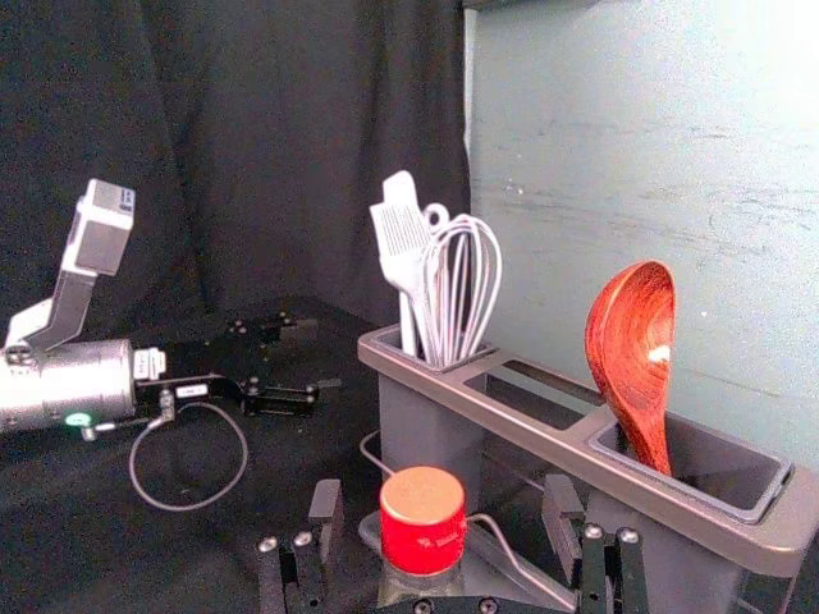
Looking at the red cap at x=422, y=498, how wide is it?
approximately 0.03 m

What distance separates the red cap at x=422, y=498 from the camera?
approximately 0.17 m

